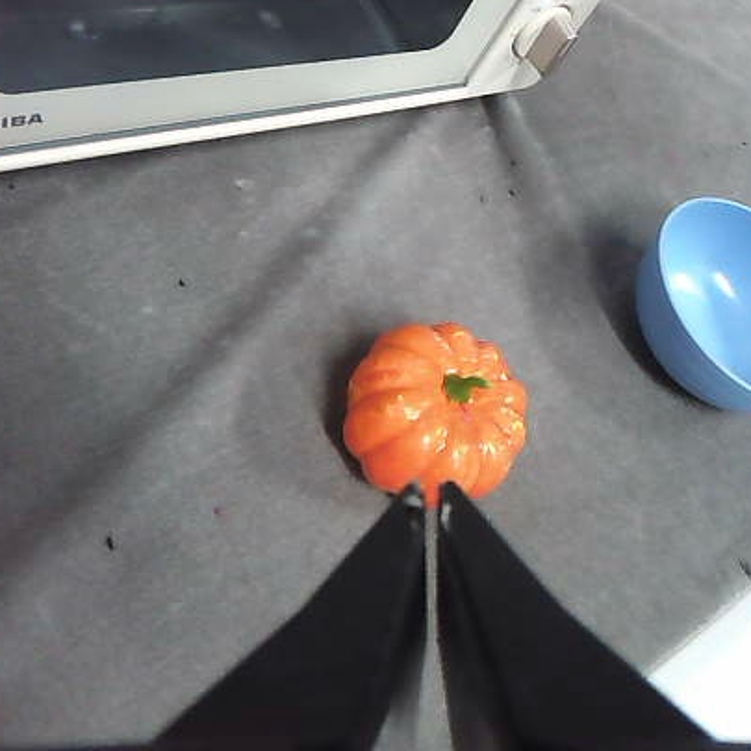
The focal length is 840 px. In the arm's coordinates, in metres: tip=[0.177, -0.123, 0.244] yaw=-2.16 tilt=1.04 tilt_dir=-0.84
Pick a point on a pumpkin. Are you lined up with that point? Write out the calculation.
Pumpkin: pixel (436, 410)
Going straight down, the gripper lands at: (196, 731)
Gap right in the image ~ 0.072 m
Gap up in the image ~ 0.115 m
Image right, in the arm's axes = (cos(yaw), sin(yaw)) = (cos(-2.16), sin(-2.16)) = (-0.556, -0.831)
Image up, in the arm's axes = (-sin(yaw), cos(yaw)) = (0.831, -0.556)
Move = gap right * image right + gap up * image up = 0.072 * (-0.556, -0.831) + 0.115 * (0.831, -0.556) = (0.056, -0.124) m
Target = tip + move = (0.177, -0.123) + (0.056, -0.124) = (0.233, -0.247) m
Length of the move = sqrt(0.056**2 + (-0.124)**2) = 0.136 m
Lined up (within 0.02 m)? 0.136 >= 0.02, so no
